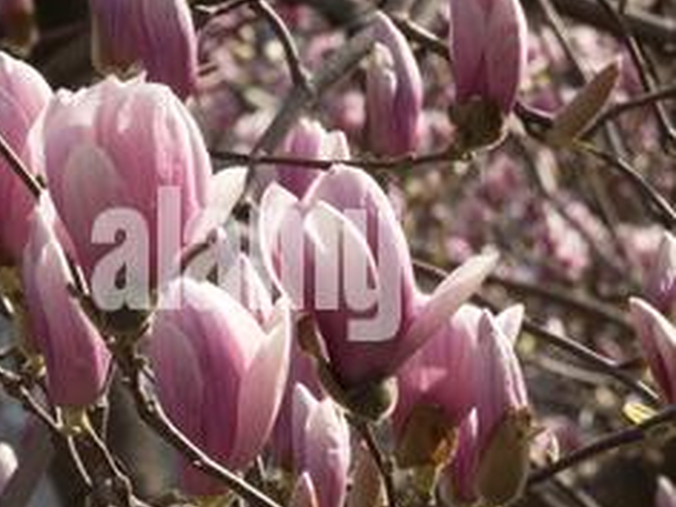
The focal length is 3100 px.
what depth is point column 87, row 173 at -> 0.88 meters
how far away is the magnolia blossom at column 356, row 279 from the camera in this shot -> 0.90 meters
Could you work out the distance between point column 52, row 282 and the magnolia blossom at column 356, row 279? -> 0.09 meters
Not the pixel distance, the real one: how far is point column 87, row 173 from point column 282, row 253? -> 0.07 meters
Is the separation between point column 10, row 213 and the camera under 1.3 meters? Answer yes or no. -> yes
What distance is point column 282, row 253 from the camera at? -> 0.91 meters
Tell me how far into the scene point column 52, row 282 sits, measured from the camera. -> 0.90 meters
